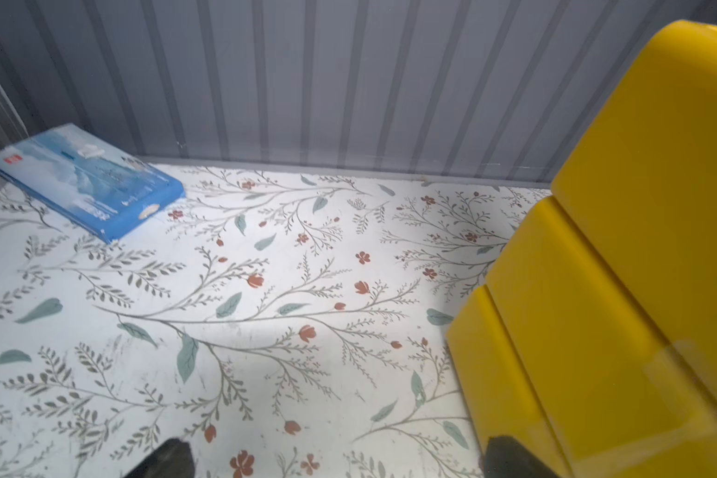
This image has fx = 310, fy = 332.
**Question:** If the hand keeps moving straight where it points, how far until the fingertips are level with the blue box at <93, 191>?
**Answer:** 27 cm

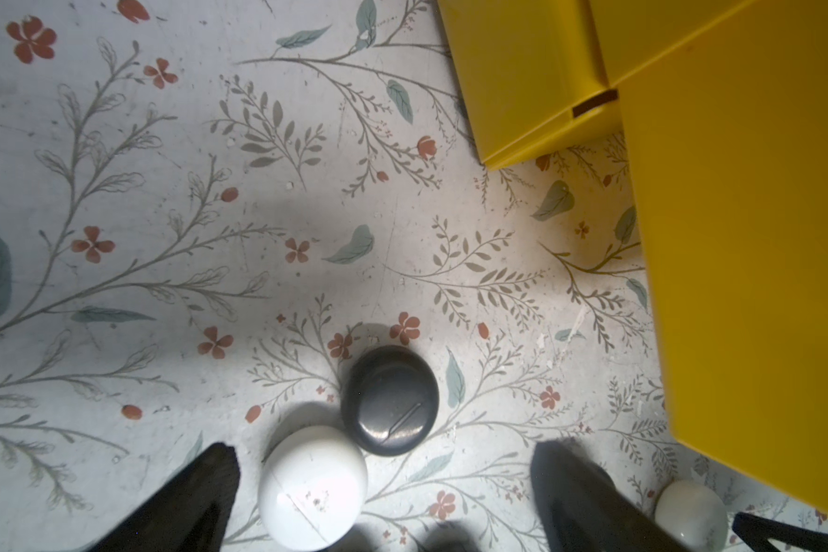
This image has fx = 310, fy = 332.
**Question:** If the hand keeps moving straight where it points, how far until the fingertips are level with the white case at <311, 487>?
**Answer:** 2 cm

